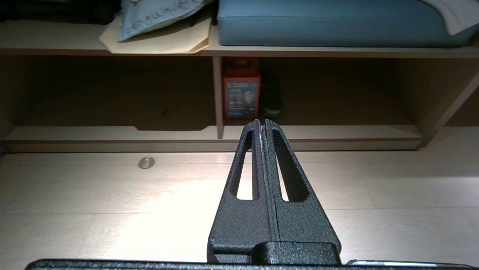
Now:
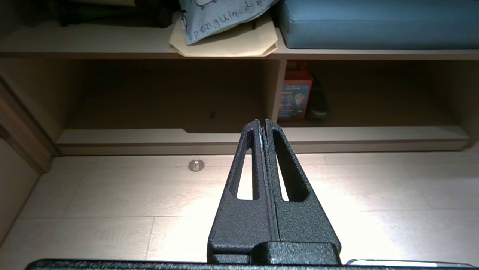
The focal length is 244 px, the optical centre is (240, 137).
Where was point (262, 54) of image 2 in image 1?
[190, 51]
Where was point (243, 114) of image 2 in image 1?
[197, 112]
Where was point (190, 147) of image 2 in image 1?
[140, 144]
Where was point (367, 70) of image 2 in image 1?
[330, 69]
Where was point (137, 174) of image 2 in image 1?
[85, 171]
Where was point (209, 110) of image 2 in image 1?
[164, 108]
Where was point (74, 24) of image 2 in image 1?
[13, 19]
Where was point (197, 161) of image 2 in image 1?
[147, 158]
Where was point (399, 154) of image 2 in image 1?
[353, 153]
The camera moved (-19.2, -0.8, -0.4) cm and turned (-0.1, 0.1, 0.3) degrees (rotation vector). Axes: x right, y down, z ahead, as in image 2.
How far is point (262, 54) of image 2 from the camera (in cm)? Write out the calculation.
In image 1: (190, 51)
Lens distortion: small
Without the rotation = (190, 51) rotated by (0.1, -0.1, -0.3) degrees = (189, 51)
Shift in x = 189 - 262 = -73 px
Pixels from centre = 189 - 240 = -51 px
Depth = (focal length × move right - pixels from centre × move ahead) / shift = (244 × (-19.2) - (-51) × (-0.4)) / (-73) = (-4684.8 - 20.4) / (-73) = -4705.2 / (-73) = 64.5 cm
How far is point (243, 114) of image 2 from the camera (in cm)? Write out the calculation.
In image 1: (197, 112)
Lens distortion: small
Without the rotation = (197, 112) rotated by (0.1, -0.1, -0.3) degrees = (196, 112)
Shift in x = 196 - 243 = -47 px
Pixels from centre = 196 - 240 = -44 px
Depth = (focal length × move right - pixels from centre × move ahead) / shift = (244 × (-19.2) - (-44) × (-0.4)) / (-47) = (-4684.8 - 17.6) / (-47) = -4702.4 / (-47) = 100.1 cm
